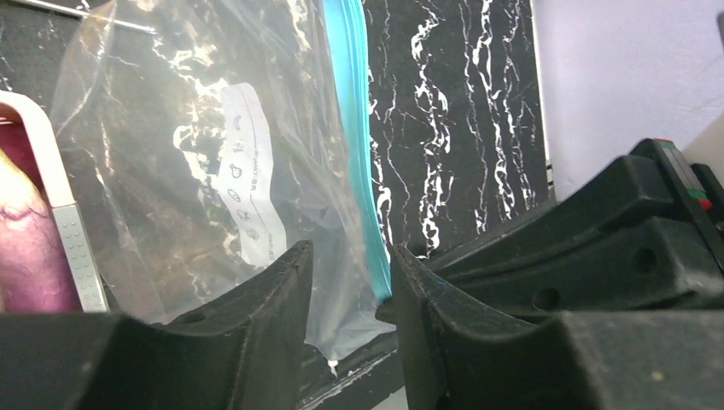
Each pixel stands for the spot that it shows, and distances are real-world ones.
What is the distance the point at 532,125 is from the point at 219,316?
0.61 metres

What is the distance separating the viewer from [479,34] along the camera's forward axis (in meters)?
0.50

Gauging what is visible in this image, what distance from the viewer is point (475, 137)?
51.2cm

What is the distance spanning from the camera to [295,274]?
111 millimetres

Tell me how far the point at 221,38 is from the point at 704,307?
35.8cm

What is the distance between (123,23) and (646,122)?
0.65 meters

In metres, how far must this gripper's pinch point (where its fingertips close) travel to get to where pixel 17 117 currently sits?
0.20

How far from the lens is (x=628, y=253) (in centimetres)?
11.1

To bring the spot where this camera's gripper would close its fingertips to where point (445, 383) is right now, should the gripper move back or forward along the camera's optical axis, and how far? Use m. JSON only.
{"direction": "back", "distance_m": 0.086}

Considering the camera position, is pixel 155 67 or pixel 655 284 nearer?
pixel 655 284

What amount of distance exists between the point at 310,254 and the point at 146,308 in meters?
0.24

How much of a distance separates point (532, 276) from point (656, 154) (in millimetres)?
58

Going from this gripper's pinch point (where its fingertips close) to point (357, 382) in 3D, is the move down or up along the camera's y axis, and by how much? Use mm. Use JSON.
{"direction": "down", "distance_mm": 187}

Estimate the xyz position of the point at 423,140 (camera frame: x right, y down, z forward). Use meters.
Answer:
(0.086, -0.085, 0.462)

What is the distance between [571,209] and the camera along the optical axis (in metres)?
0.13

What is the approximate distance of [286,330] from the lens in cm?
9.7

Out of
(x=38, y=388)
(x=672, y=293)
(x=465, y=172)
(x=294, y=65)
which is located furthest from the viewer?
(x=465, y=172)

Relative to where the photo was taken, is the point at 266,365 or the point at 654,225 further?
the point at 654,225

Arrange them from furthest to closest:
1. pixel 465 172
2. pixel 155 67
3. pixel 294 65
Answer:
pixel 465 172 → pixel 294 65 → pixel 155 67

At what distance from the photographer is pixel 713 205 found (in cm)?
11.3

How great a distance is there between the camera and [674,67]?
488mm

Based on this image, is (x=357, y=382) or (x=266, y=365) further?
(x=357, y=382)

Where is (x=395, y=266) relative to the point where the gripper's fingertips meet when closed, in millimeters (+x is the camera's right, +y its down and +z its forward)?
(16, 2, -22)

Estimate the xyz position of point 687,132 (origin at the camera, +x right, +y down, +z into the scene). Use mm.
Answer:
(453, -103, 497)

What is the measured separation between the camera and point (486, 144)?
1.725 ft

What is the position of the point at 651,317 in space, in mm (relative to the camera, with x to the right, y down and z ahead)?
(28, 10, 34)

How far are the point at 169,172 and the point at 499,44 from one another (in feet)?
1.53
